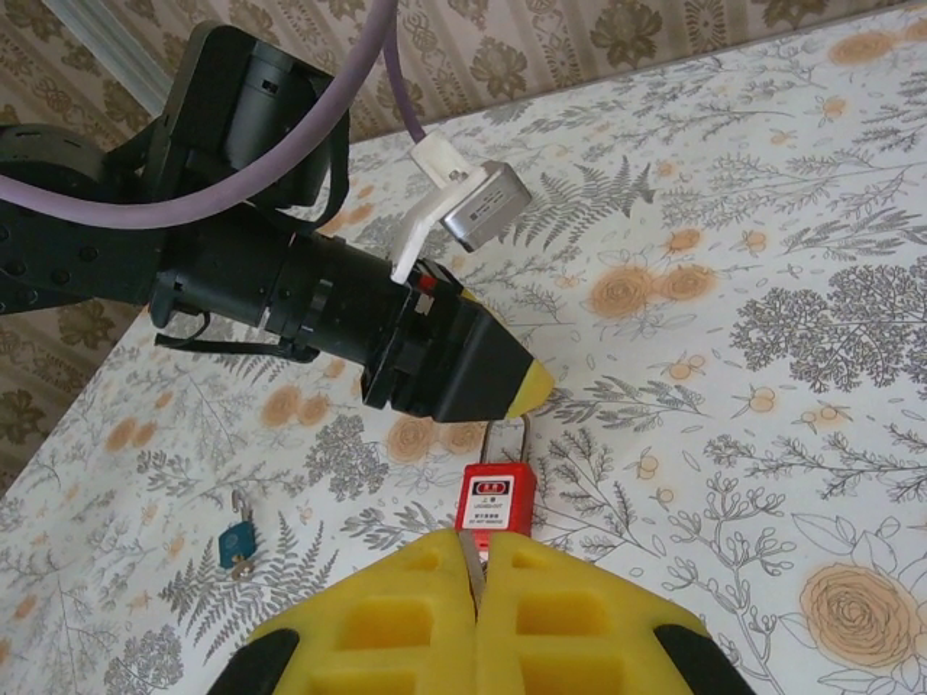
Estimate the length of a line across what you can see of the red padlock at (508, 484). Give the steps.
True size ~ 4.3 cm
Edges: (462, 479), (535, 487)
Size in pixels = sqrt((535 - 462)**2 + (487 - 479)**2) = 73 px
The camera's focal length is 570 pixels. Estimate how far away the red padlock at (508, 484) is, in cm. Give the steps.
Distance = focal length * true size / size in pixels = 570 * 4.3 / 73 = 33.6 cm
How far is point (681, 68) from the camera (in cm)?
50.6
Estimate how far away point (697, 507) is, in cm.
28.0
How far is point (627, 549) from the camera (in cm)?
28.3
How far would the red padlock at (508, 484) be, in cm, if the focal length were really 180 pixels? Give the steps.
Distance = focal length * true size / size in pixels = 180 * 4.3 / 73 = 10.6 cm
